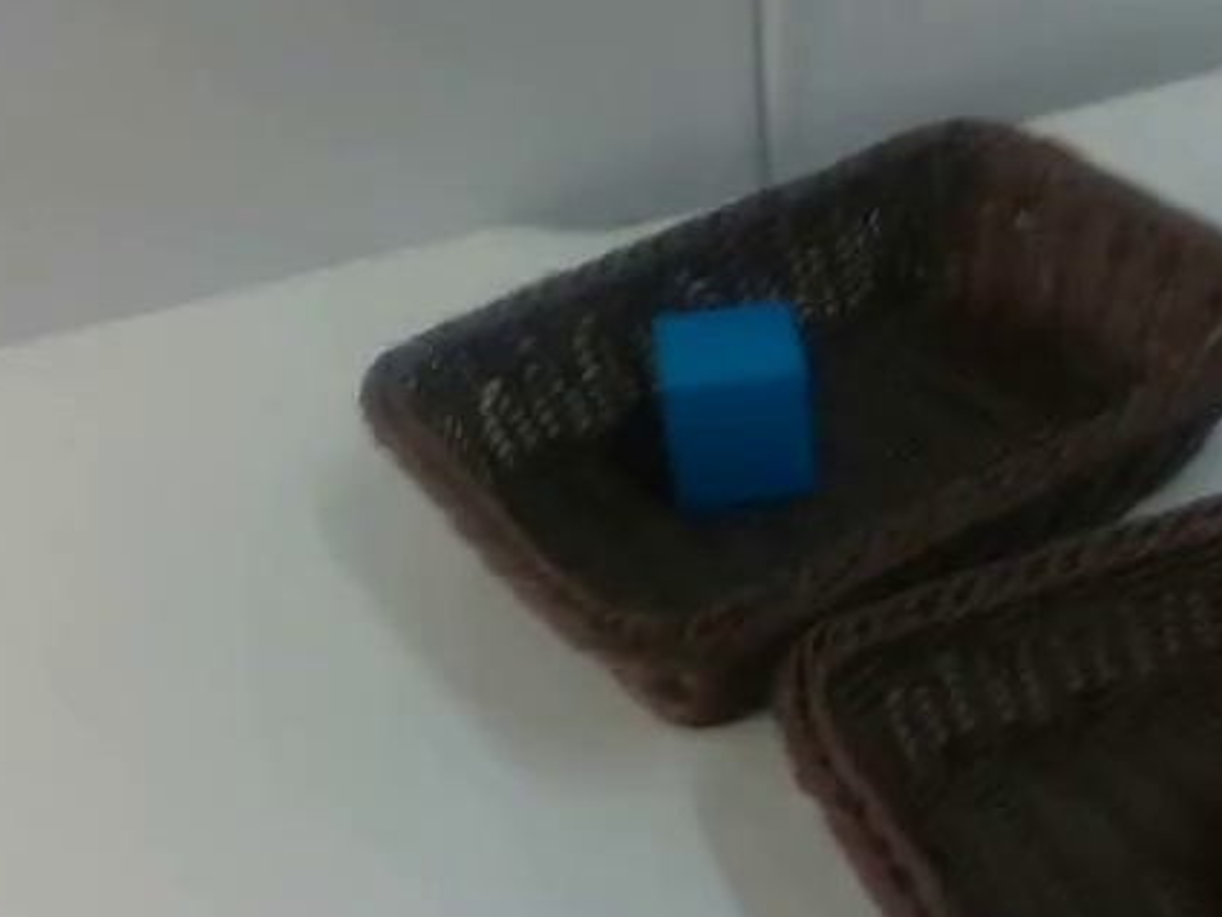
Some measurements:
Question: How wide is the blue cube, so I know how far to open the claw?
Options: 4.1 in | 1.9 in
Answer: 1.9 in

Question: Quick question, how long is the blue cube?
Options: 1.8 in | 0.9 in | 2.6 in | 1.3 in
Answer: 2.6 in

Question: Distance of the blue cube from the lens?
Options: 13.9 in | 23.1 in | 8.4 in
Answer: 23.1 in

